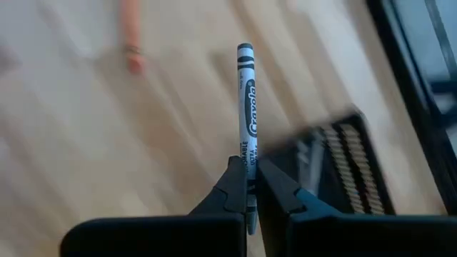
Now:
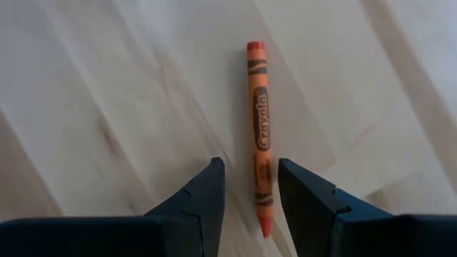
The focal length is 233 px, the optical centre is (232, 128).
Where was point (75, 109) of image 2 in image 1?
out of view
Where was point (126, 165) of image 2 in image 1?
[61, 31]
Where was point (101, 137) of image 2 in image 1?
[42, 11]
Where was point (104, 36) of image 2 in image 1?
out of view
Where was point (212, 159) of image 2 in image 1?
on the gripper
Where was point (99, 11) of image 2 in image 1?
out of view
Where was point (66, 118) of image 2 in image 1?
out of view
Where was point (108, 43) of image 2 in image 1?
out of view
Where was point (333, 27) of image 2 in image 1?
out of view
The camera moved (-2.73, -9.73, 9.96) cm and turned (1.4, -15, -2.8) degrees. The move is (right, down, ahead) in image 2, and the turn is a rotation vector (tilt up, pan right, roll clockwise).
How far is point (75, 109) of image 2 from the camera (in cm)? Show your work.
In image 1: out of view, so can't triangulate
Depth by eye ~ 11.4 cm
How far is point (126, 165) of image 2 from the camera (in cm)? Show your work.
In image 1: (61, 31)
Lens distortion: small
Corrected for the turn = (61, 31) rotated by (-1.4, 15, 2.8) degrees = (146, 44)
Parallax in y = 44 - 165 = -121 px
Pixels from centre = 44 - 128 = -84 px
Depth = (focal length * move down - pixels from centre * move ahead) / parallax = (233 * (-9.73) - (-84) * 9.96) / (-121) = (-2267.09 - (-836.64)) / (-121) = -1430.45 / (-121) = 11.8 cm
